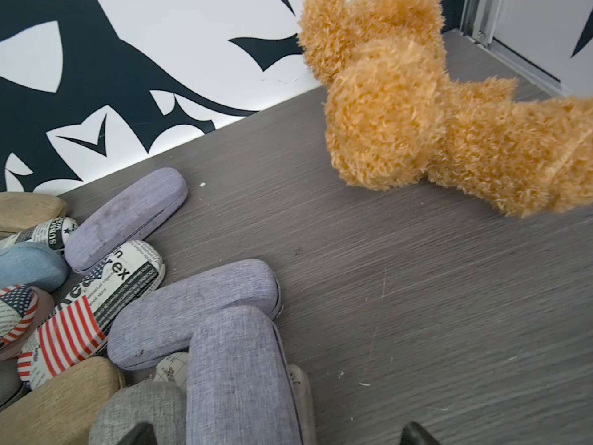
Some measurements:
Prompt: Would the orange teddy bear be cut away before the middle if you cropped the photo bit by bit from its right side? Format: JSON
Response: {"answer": "yes"}

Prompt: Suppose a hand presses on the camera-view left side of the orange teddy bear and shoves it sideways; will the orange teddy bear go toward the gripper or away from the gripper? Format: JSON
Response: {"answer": "away from the gripper"}

